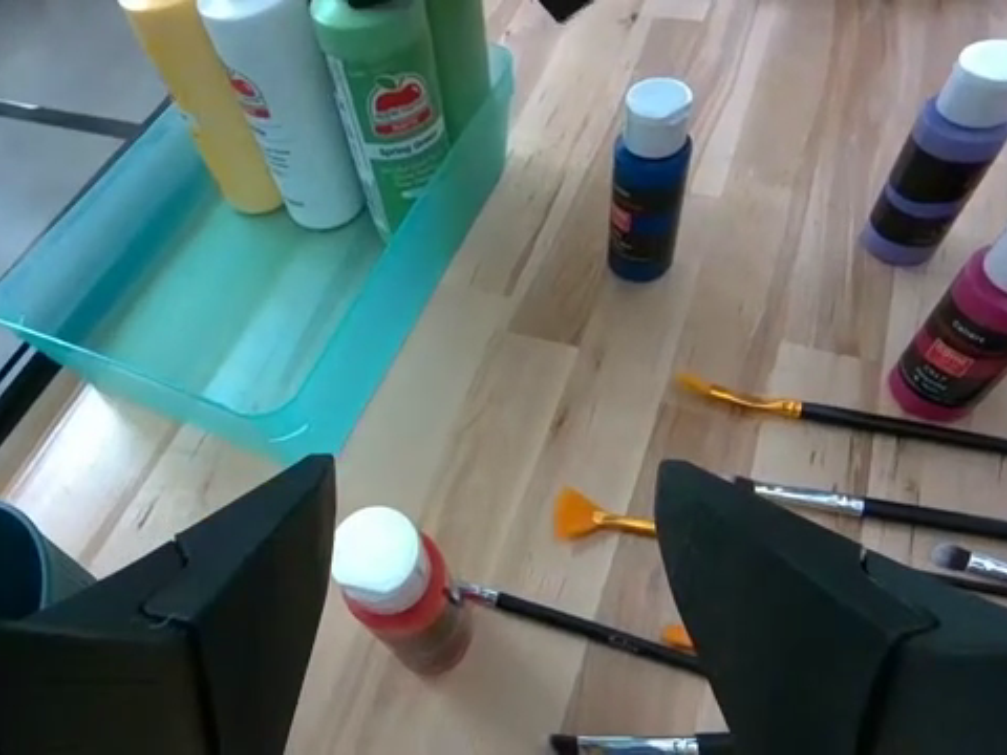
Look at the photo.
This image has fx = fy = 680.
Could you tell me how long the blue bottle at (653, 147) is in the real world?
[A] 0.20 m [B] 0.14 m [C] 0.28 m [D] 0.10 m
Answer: D
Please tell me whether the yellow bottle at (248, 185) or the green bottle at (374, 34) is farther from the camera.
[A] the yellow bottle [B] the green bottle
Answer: A
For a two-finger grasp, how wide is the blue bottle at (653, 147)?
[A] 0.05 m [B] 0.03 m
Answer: B
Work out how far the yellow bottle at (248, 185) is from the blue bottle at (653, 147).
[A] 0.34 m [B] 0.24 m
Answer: B
